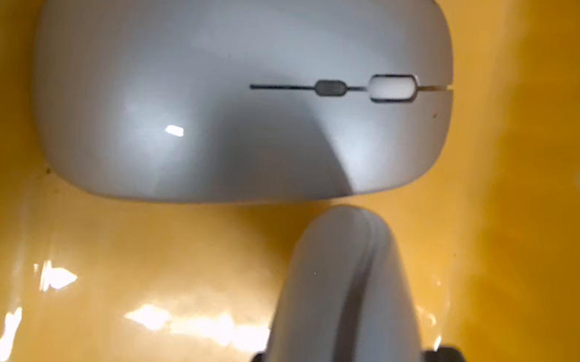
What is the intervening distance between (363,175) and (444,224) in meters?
0.049

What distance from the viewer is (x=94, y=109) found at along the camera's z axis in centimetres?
11.9

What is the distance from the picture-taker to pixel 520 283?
146 millimetres

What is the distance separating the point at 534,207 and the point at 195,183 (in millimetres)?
97

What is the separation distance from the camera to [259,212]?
0.495 feet

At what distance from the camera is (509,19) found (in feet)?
0.481

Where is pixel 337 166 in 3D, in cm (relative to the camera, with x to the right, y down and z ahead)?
(1.3, -0.4, 12.6)

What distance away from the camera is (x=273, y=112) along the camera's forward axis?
0.120m

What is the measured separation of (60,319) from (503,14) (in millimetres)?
153

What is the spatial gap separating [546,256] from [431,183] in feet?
0.127

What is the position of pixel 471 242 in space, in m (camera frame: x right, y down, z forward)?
(0.061, 0.018, 0.162)

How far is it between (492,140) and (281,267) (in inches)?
3.02

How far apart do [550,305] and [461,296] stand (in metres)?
0.034

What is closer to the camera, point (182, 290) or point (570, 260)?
point (570, 260)

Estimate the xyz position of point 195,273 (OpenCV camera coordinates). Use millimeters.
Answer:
(-26, 23, 152)

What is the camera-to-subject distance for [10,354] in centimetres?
14.8

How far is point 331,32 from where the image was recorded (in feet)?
0.386

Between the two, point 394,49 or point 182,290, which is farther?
point 182,290

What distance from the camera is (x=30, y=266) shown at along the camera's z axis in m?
0.143

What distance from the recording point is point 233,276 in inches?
6.09
